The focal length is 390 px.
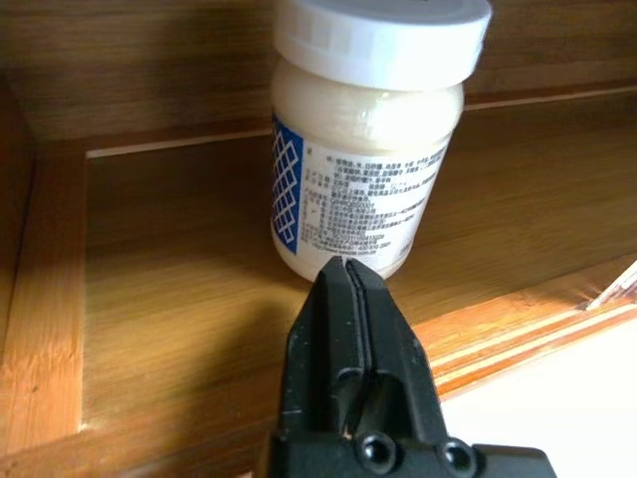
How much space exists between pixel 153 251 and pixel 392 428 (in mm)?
124

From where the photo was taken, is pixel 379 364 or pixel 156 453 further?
pixel 156 453

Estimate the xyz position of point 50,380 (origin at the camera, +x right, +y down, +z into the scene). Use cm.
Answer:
(-7.5, 3.9, 10.8)

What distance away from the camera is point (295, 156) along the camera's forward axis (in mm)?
116

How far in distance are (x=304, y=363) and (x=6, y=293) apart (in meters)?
0.129

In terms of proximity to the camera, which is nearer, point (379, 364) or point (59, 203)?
point (379, 364)

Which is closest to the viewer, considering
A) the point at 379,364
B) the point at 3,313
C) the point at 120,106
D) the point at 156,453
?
the point at 379,364

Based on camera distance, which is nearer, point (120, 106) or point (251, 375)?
point (251, 375)

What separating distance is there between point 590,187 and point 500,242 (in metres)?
0.096

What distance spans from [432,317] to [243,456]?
8.1 centimetres

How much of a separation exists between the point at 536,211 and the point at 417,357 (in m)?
0.163

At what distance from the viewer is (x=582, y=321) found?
0.153 metres

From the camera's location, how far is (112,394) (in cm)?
10.6

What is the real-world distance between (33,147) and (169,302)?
12.6 centimetres

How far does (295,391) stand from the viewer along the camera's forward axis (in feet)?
0.219

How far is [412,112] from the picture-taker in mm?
100

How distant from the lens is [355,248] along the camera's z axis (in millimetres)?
131

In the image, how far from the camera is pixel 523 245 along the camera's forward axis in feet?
0.586

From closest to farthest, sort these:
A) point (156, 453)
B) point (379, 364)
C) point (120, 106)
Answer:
point (379, 364)
point (156, 453)
point (120, 106)

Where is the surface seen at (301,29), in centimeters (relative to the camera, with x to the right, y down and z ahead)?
(-0.4, -5.1, 9.3)

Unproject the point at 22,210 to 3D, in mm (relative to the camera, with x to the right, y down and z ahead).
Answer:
(-128, -13, 167)

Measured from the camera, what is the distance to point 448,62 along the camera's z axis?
9.3cm

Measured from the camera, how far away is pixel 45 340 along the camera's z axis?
0.121 metres
